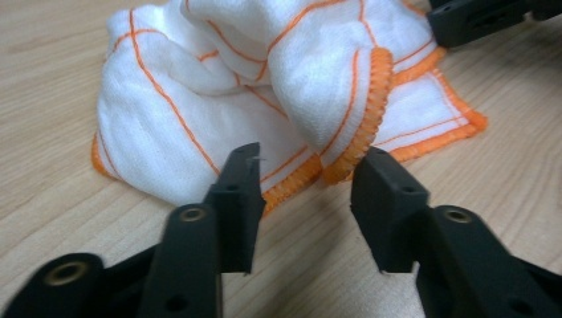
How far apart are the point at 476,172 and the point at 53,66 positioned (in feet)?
0.70

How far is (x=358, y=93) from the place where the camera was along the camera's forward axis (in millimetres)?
90

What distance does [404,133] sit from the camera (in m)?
0.14

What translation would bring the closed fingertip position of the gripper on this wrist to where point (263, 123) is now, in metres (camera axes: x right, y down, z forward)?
(-0.018, -0.024, 0.021)

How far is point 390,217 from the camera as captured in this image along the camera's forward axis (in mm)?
72

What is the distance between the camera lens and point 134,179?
10.7cm

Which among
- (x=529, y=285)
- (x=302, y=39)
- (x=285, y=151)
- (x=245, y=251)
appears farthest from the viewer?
(x=285, y=151)

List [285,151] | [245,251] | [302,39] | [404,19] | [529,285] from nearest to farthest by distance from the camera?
[529,285]
[245,251]
[302,39]
[285,151]
[404,19]

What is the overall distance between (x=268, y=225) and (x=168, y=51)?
0.273ft

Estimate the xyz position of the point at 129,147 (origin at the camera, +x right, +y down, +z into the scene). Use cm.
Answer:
(-5.7, -0.4, 10.8)

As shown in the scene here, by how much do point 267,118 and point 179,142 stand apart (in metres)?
0.04

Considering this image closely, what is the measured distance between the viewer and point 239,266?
0.08 metres

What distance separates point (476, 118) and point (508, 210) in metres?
0.05

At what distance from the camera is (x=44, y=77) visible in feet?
0.47

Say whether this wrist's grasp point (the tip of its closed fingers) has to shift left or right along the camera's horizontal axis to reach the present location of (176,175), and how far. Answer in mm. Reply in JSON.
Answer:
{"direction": "left", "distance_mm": 47}

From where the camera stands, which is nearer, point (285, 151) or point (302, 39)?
point (302, 39)

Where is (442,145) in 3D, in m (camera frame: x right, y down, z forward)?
(0.075, -0.007, 0.133)

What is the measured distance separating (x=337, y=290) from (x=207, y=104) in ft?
0.30

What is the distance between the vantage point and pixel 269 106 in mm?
140

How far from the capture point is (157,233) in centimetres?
10.8

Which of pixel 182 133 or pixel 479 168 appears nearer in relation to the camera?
pixel 182 133

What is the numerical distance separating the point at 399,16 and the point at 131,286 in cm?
16.7

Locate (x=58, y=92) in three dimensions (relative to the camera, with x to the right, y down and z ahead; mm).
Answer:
(-108, -33, 139)

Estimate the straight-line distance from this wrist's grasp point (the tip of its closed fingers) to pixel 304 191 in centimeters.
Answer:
0.8

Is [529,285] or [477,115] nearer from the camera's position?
[529,285]

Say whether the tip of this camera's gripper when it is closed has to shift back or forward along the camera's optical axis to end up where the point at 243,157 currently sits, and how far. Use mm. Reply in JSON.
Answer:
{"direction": "back", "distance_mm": 24}

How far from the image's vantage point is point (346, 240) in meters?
0.11
